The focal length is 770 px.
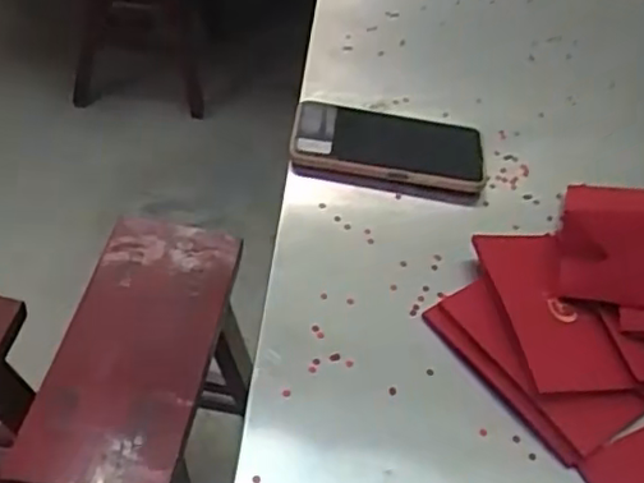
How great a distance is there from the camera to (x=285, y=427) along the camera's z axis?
1.572ft

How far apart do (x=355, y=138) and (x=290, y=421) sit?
28.3cm

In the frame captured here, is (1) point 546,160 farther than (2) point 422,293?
Yes

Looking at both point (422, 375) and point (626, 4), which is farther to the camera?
point (626, 4)

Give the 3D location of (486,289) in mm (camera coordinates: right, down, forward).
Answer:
(121, 35, 566)

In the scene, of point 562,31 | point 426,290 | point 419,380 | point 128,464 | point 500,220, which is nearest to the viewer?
point 419,380

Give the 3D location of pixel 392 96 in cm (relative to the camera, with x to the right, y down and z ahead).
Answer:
(6.7, -13.7, 72.6)

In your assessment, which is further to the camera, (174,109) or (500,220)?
(174,109)

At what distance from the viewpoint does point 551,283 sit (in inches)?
22.35

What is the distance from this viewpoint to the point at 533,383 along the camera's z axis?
506mm

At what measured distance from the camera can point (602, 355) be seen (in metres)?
0.530

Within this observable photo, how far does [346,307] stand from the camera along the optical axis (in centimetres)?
55.0

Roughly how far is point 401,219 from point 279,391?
7.39 inches

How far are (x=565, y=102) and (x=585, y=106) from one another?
0.020 m

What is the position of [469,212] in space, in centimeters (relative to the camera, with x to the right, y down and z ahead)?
(12.1, -2.3, 62.8)

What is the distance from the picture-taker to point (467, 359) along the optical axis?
530 mm

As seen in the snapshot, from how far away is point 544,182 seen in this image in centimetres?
66.6

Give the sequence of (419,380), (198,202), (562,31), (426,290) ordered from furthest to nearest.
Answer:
(198,202) → (562,31) → (426,290) → (419,380)

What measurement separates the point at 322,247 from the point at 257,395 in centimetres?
13.9

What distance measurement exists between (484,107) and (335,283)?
0.267m

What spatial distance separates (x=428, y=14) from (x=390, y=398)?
505 millimetres

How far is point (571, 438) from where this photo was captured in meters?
0.494

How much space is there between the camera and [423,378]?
0.514 meters
